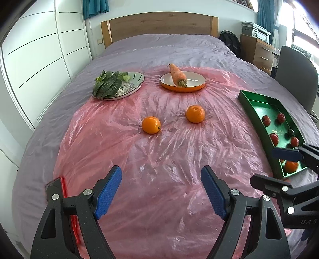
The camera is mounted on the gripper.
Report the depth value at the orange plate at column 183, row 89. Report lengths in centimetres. Somewhere near 37 cm.
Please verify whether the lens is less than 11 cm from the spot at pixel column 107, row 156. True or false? False
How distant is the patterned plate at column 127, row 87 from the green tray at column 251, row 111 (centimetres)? It's about 44 cm.
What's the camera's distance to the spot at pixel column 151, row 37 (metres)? Its depth is about 1.00 m.
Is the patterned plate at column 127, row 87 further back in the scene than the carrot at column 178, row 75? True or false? True
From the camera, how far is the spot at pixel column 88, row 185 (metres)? The camera is 0.19 m from the spot at pixel column 88, row 185.
